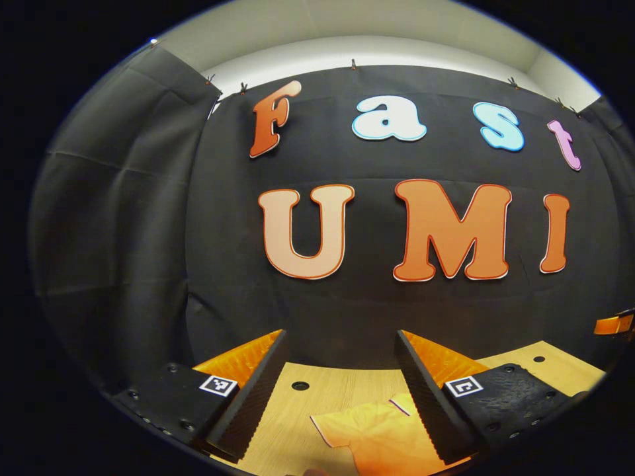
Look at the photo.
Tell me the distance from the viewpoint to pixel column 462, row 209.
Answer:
That's 18.5 in.
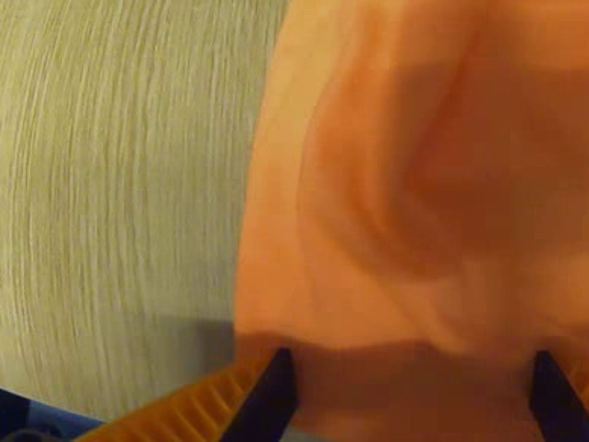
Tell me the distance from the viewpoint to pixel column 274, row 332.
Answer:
That's 6.1 in.
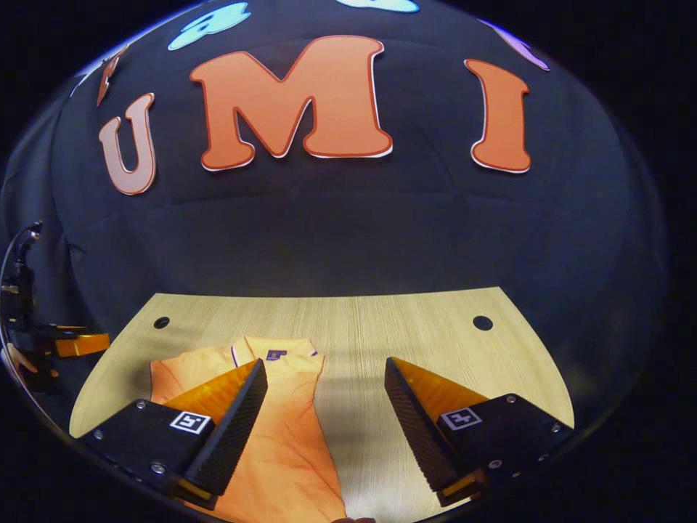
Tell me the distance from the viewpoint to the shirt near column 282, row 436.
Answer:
That's 9.6 in.
